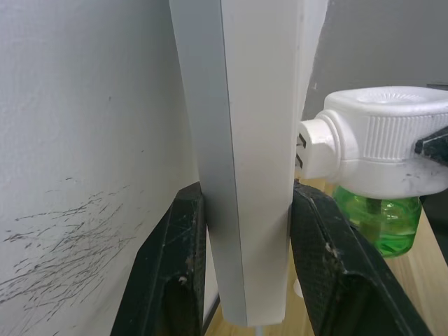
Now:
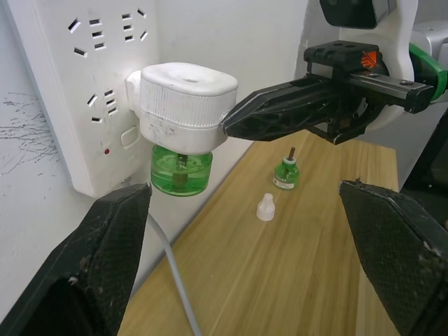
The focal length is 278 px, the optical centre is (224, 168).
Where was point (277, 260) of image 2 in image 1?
out of view
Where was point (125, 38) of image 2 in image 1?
hidden
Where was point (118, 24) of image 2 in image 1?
hidden
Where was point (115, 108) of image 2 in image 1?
hidden
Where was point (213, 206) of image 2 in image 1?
hidden
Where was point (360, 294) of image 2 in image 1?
out of view
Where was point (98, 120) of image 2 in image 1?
hidden
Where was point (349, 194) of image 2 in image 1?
on the gripper
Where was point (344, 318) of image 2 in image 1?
out of view
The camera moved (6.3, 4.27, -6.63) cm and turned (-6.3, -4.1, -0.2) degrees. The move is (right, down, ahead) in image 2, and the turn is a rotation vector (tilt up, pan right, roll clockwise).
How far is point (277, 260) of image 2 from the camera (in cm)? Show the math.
Same point in image 1: out of view, so can't triangulate
Depth: about 35.0 cm
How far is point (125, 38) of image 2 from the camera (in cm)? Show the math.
Same point in image 1: hidden, so can't triangulate
Depth: about 16.6 cm
